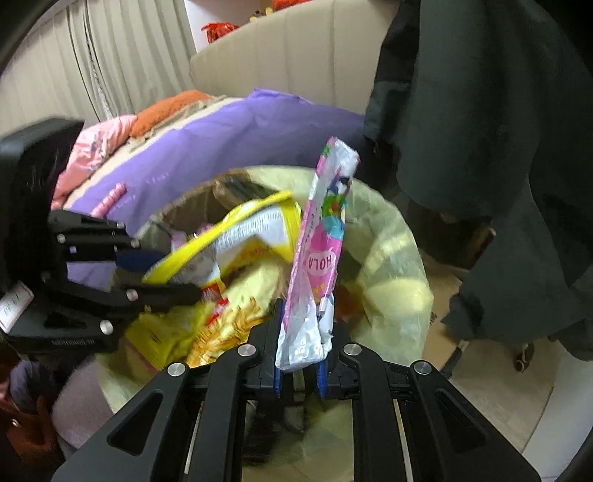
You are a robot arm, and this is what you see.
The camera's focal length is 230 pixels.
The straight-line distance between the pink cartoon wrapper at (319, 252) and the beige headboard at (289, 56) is 27.3 in.
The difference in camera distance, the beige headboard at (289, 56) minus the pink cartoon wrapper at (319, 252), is 15.8 in.
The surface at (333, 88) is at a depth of 18.5 in.
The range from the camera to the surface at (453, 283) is 14.4 in.
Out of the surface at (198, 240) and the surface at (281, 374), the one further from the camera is the surface at (198, 240).
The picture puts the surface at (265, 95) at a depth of 25.6 in.
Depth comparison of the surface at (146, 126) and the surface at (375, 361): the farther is the surface at (146, 126).
